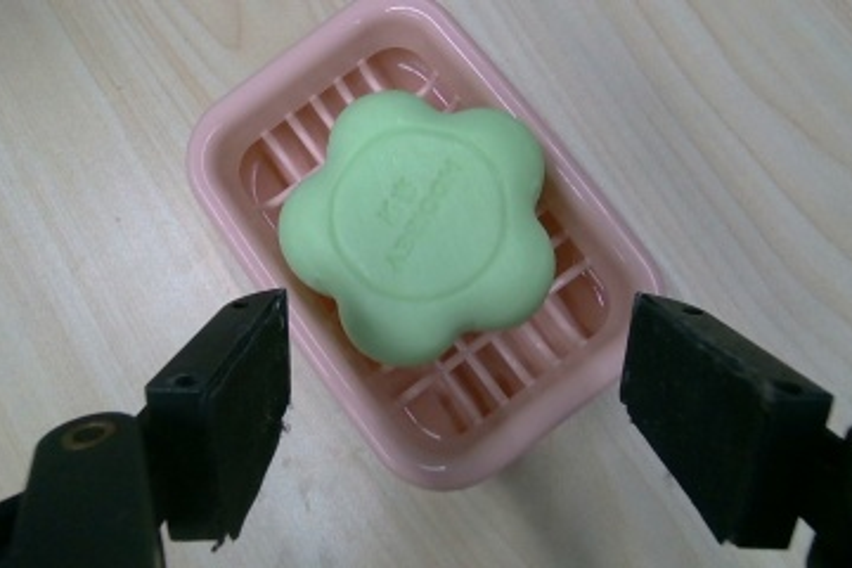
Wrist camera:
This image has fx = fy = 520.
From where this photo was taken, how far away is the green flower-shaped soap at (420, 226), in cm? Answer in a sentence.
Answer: The range from the camera to the green flower-shaped soap at (420, 226) is 11.1 centimeters.
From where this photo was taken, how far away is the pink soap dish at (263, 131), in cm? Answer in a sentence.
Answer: The range from the camera to the pink soap dish at (263, 131) is 14.7 centimeters.
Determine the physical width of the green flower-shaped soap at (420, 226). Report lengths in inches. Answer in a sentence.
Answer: To grasp the green flower-shaped soap at (420, 226), the gripper must open about 2.3 inches.
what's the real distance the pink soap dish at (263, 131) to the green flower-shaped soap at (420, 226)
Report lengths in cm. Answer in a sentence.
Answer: The distance from the pink soap dish at (263, 131) to the green flower-shaped soap at (420, 226) is 6.5 centimeters.
